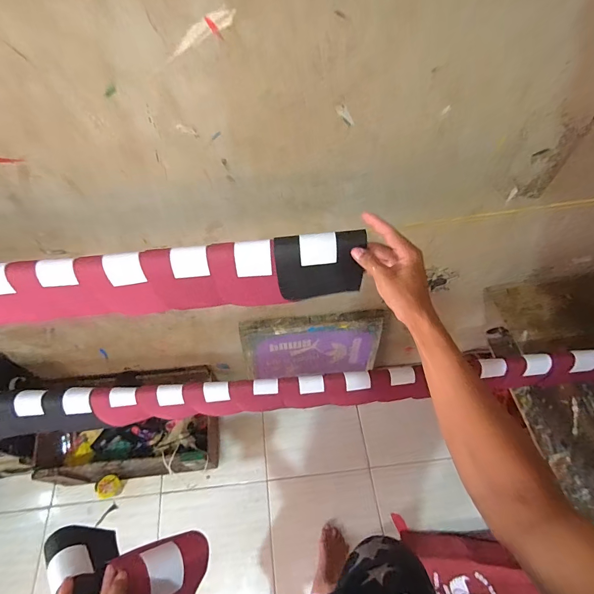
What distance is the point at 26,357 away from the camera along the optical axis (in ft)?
3.691

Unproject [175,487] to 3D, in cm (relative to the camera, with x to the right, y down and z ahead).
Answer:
(-46.1, 71.8, 130.2)

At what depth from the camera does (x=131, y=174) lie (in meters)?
0.601

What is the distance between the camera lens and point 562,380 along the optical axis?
0.878m

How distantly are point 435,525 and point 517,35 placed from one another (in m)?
1.384

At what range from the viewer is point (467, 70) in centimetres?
53.7

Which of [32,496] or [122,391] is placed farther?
[32,496]

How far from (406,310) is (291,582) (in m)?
1.202

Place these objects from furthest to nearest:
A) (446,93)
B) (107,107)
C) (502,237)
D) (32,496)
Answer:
(32,496), (502,237), (446,93), (107,107)

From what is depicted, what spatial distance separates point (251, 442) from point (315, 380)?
2.712ft

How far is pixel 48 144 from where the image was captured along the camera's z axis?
54.5 centimetres

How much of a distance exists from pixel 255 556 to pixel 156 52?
4.737 feet

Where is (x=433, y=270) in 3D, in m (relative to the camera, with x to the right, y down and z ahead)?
(0.380, -0.073, 0.996)

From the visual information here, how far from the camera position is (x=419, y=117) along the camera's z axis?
592 mm

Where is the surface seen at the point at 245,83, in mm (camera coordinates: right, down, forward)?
(-74, -303, 505)

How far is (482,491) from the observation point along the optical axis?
1.247 ft

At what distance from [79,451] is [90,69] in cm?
134.5

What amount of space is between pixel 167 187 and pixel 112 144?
0.110 metres

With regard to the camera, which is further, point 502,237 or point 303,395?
point 502,237

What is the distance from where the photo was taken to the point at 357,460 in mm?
1392

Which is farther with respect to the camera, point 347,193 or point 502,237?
point 502,237

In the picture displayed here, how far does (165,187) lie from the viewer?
0.637 meters

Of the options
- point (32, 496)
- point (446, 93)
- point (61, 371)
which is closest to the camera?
point (446, 93)
